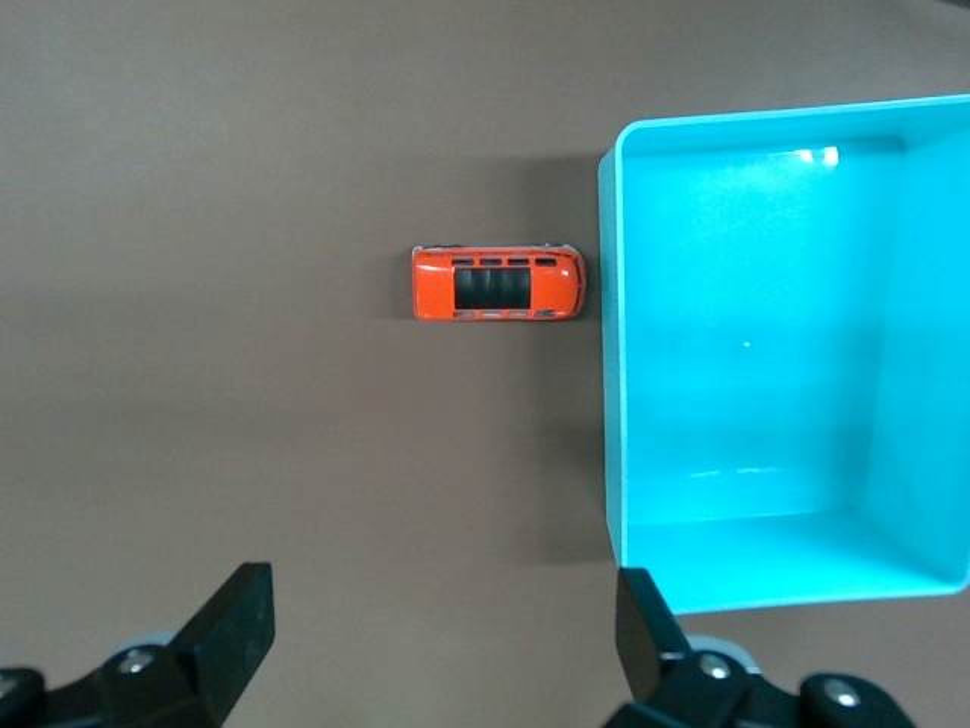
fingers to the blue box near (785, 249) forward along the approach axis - 11.2 inches
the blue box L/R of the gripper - right
